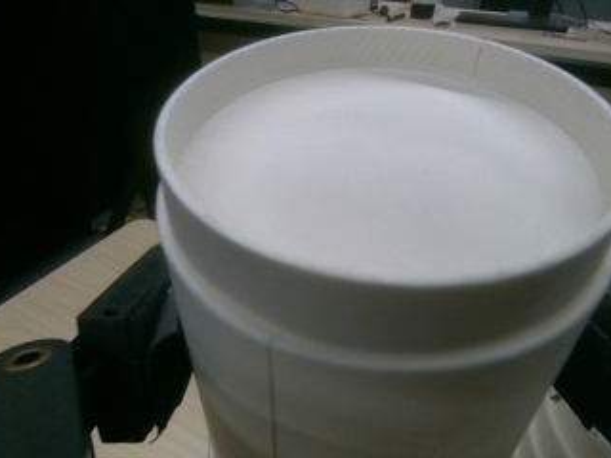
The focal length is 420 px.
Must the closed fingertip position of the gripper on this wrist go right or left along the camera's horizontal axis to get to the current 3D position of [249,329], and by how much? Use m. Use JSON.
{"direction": "left", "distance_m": 0.019}

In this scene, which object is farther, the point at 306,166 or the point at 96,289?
the point at 96,289

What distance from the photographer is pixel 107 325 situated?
6.5 centimetres

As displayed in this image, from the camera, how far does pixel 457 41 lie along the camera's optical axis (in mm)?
86

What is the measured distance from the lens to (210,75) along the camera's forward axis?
0.08 metres

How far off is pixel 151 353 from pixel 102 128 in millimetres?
1134

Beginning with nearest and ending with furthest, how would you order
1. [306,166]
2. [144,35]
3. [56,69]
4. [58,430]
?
[58,430]
[306,166]
[56,69]
[144,35]

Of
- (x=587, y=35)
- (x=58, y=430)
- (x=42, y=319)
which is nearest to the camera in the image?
(x=58, y=430)

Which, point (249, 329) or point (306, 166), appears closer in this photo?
point (249, 329)

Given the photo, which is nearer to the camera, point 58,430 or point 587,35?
point 58,430

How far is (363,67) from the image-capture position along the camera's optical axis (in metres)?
0.09

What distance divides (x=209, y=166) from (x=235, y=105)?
1.8cm

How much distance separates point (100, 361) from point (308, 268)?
0.04m

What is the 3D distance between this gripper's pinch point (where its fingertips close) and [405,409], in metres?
0.06

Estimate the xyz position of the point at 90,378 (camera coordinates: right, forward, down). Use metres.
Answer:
(-0.034, 0.066, 0.023)

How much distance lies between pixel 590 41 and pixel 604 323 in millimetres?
1575

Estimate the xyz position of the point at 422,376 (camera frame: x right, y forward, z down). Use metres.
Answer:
(0.014, 0.048, 0.017)

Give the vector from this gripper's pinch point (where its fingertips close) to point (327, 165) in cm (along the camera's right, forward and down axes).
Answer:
(-0.8, -4.0, -1.8)

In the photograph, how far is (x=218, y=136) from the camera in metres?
0.08

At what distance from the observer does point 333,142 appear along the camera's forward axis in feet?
0.25

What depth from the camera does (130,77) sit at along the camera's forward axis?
1.08m

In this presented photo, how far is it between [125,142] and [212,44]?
40.3 centimetres

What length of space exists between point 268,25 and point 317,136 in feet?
3.83

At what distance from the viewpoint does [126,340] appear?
0.216 ft

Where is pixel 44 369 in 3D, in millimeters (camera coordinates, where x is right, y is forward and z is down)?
(-37, 60, 20)

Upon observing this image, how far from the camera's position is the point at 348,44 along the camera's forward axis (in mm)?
90

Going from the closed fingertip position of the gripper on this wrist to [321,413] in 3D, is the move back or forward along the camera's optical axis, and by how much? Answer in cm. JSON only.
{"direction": "back", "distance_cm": 5.8}
